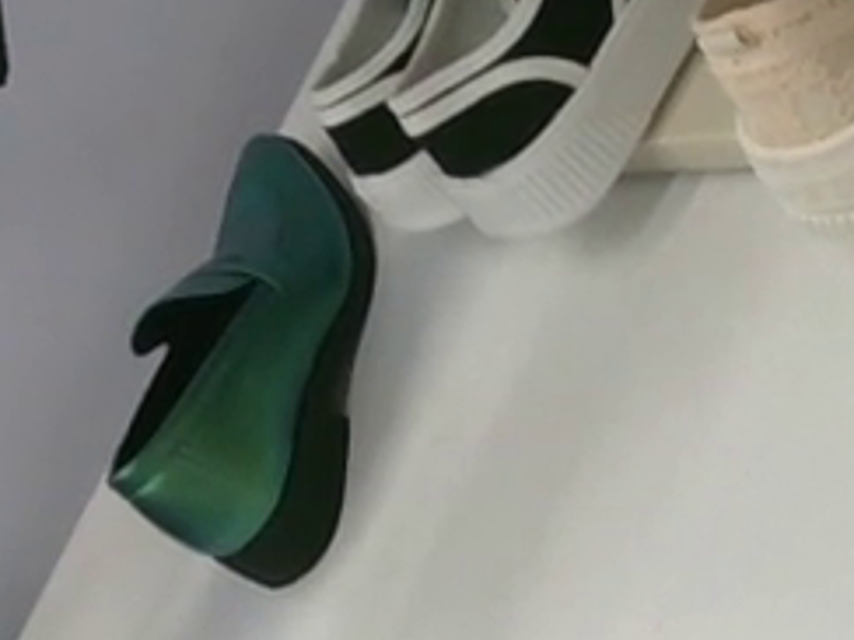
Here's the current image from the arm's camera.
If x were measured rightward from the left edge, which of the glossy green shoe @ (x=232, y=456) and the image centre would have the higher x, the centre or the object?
The centre

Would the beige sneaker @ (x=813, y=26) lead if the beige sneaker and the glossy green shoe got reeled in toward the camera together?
Yes

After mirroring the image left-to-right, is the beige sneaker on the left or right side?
Left

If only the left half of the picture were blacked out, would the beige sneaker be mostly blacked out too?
No

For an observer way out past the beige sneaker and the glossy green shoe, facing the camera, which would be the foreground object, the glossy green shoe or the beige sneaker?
The glossy green shoe

